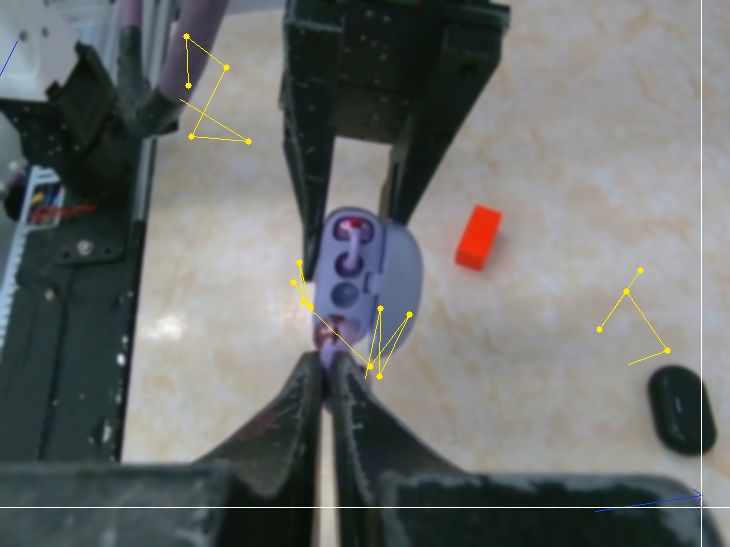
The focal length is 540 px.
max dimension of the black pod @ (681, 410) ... 0.065 m
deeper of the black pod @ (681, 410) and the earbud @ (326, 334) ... the black pod
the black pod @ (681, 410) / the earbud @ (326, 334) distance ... 0.347 m
